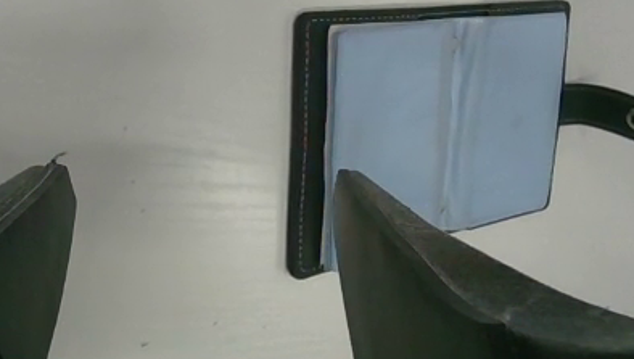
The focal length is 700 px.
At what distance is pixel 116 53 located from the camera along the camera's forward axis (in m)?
0.209

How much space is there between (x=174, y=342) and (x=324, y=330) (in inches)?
2.81

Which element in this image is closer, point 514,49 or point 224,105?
point 224,105

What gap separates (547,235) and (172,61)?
238mm

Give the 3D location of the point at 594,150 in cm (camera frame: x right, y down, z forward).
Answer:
(14.3, -1.6, 38.7)

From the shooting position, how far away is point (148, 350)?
0.249 meters

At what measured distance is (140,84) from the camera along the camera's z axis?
0.712 feet

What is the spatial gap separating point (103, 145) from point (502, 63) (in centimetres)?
18.0

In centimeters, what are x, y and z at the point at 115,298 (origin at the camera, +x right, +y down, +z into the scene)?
(-6.9, 4.0, 23.4)

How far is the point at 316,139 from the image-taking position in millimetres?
261

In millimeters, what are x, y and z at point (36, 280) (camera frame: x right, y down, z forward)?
(-50, 18, 120)

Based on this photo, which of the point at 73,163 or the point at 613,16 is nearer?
the point at 73,163

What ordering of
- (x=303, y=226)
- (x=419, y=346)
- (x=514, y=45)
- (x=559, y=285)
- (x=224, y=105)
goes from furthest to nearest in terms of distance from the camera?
(x=559, y=285) > (x=514, y=45) > (x=303, y=226) > (x=224, y=105) > (x=419, y=346)

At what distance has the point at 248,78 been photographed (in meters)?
0.242

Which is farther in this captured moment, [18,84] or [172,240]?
[172,240]

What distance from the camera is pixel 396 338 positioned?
98mm

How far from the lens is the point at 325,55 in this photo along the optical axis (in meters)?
0.256

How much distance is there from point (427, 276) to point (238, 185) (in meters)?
0.168

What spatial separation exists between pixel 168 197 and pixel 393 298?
0.149 meters

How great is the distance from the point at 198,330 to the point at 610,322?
20.3 centimetres

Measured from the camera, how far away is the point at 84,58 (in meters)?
0.203

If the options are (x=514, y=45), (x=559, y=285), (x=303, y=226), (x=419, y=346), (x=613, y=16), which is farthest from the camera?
(x=559, y=285)

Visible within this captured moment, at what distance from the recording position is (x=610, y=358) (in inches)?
1.81
